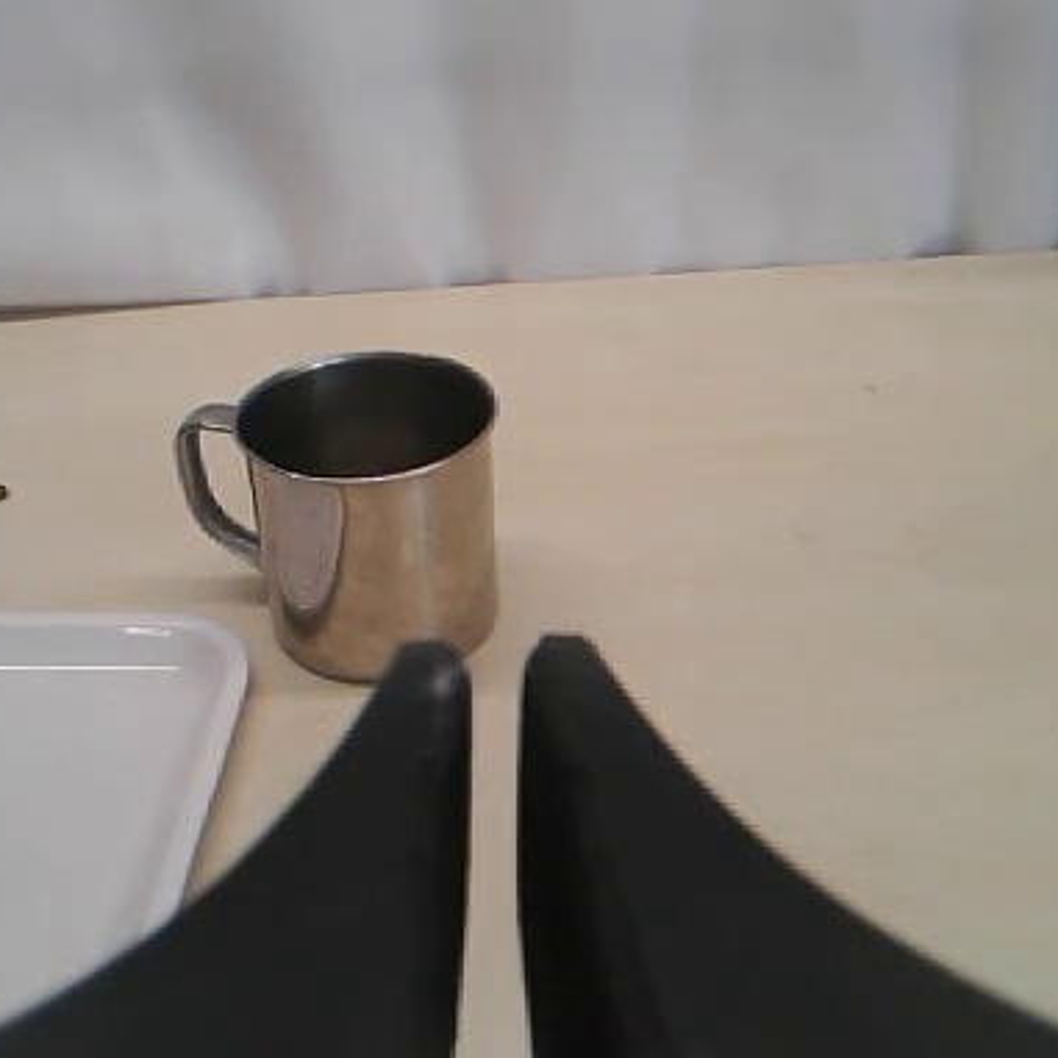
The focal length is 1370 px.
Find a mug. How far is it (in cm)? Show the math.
Pixel: (367, 448)
Endpoints: (336, 356), (336, 676)
Span in the image = 676 - 356 = 320 px
Real span ≈ 10.5 cm
Depth = focal length * real span / span in the image = 1370 * 10.5 / 320 = 45.0 cm
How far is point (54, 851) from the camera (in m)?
0.38
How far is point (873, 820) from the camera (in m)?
0.37
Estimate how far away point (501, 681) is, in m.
0.43
